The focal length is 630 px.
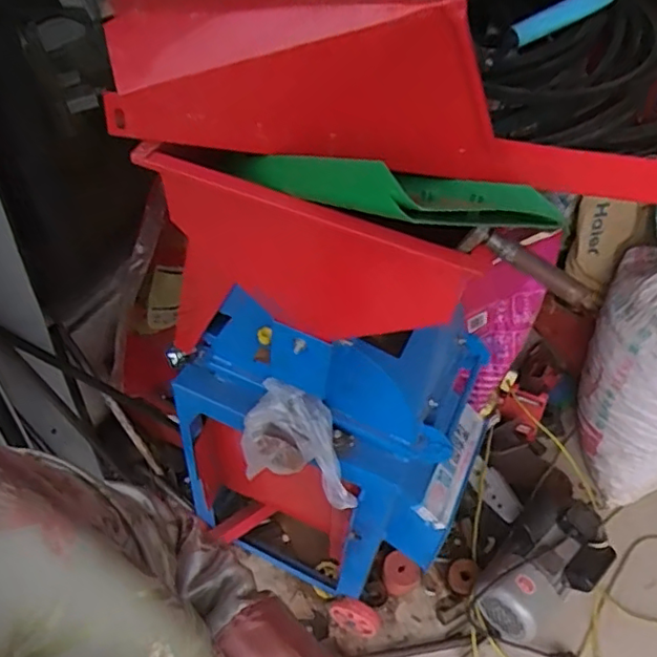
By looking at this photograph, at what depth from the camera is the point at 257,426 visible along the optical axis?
92.6 centimetres

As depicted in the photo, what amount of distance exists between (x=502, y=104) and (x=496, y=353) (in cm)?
85.8

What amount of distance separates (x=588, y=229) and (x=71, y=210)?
3.881 ft

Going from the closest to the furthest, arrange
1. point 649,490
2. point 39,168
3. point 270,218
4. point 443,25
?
point 443,25, point 270,218, point 39,168, point 649,490

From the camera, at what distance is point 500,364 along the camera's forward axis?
1.372 meters

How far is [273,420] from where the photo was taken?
0.918 m

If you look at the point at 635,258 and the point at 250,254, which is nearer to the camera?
the point at 250,254

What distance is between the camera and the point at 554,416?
65.51 inches

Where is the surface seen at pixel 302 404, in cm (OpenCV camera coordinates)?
(-3.7, 11.0, 91.3)

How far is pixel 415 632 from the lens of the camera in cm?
134.0

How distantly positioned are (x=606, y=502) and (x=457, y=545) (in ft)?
1.311

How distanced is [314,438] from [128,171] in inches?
26.13

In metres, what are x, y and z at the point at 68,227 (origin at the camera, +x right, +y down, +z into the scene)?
(-0.569, -0.222, 1.386)

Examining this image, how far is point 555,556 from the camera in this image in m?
1.307

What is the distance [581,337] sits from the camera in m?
1.696

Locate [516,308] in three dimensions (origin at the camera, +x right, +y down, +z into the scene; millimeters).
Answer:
(392, -43, 1318)

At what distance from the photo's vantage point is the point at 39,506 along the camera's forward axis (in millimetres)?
242

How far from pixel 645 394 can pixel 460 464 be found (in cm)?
55.8

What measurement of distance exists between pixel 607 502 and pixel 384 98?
1337 mm

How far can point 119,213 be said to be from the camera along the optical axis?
134.4 centimetres

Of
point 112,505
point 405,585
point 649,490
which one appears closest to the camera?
point 112,505

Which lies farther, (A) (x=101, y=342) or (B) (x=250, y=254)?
(A) (x=101, y=342)

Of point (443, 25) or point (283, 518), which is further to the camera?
point (283, 518)
